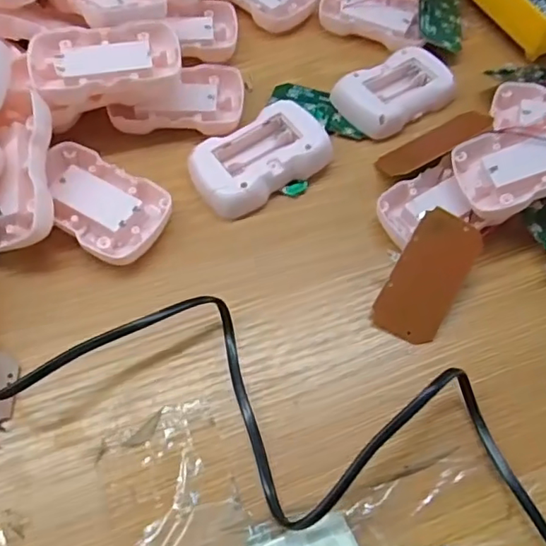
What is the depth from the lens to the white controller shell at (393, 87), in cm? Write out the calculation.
Opposite edges: (345, 119), (443, 62)
True size across the line of sight ≈ 8.0 cm
Apparent size = √((443 − 345)² + (119 − 62)²) = 113 px
Focal length ≈ 560 px
Depth = focal length × true size / apparent size = 560 × 8.0 / 113 = 39.6 cm
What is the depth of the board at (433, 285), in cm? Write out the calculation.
Opposite edges: (461, 218), (395, 337)
True size across the line of sight ≈ 7.6 cm
Apparent size = √((461 − 395)² + (337 − 218)²) = 136 px
Depth = focal length × true size / apparent size = 560 × 7.6 / 136 = 31.3 cm
